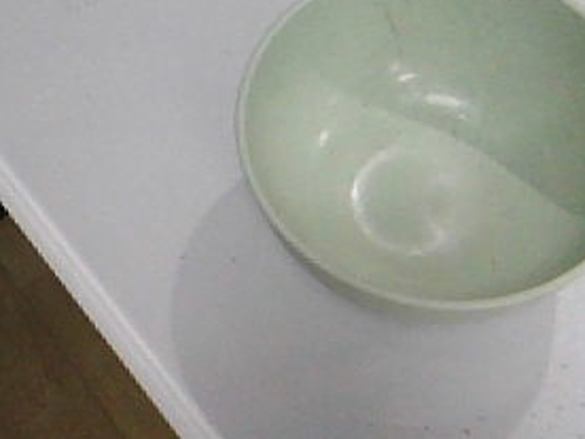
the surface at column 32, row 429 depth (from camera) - 1.11 meters
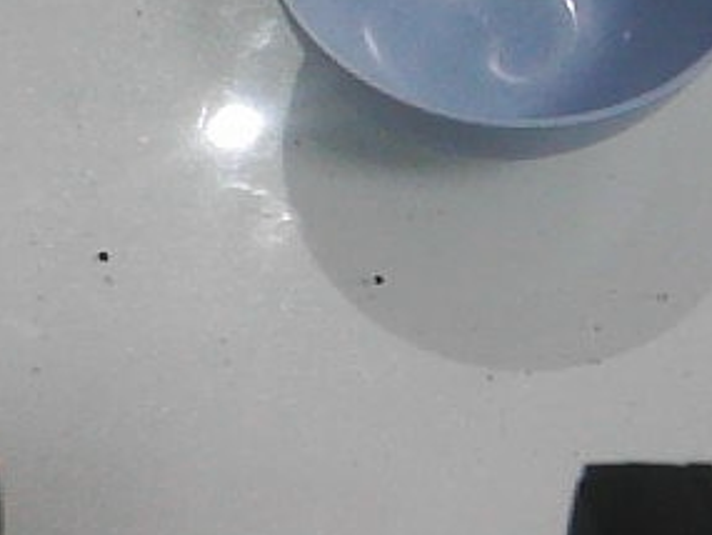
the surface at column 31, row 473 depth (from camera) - 0.32 meters
